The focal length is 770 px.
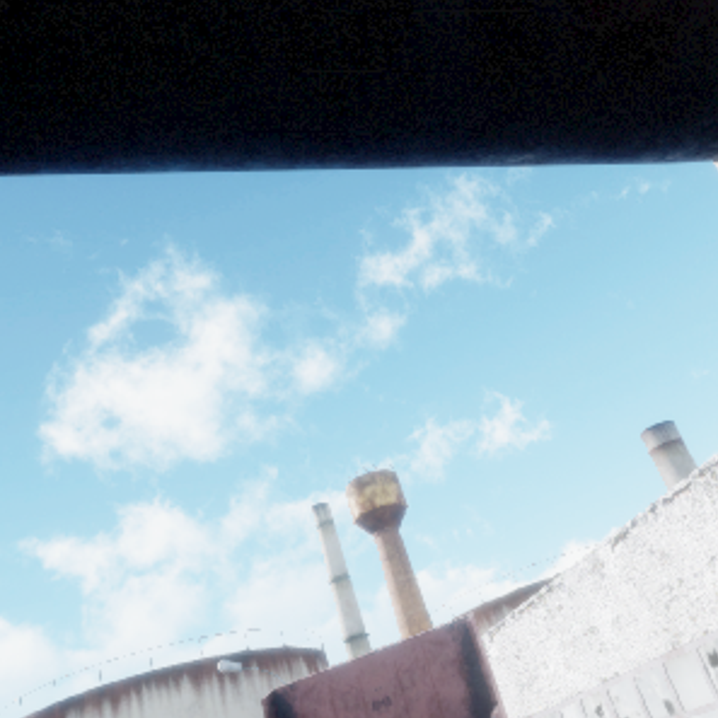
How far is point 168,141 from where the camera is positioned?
1089mm

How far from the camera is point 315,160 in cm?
124

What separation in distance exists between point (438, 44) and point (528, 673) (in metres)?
24.3

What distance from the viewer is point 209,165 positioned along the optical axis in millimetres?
1197

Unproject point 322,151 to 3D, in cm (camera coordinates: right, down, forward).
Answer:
(-5, -32, 119)

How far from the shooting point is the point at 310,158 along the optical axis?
4.01 feet

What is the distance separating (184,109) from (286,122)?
0.48 ft

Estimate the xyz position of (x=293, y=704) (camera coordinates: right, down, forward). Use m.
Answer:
(-0.89, 4.74, 10.63)

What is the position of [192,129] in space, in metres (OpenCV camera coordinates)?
(-0.23, -0.32, 1.08)

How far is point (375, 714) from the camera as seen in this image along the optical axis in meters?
10.2

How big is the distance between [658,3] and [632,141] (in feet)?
0.83

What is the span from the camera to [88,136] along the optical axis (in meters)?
1.05

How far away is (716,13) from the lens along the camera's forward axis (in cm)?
120

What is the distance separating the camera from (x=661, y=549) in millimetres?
16769

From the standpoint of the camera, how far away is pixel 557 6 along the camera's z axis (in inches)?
43.6

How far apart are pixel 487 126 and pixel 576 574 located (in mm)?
20346
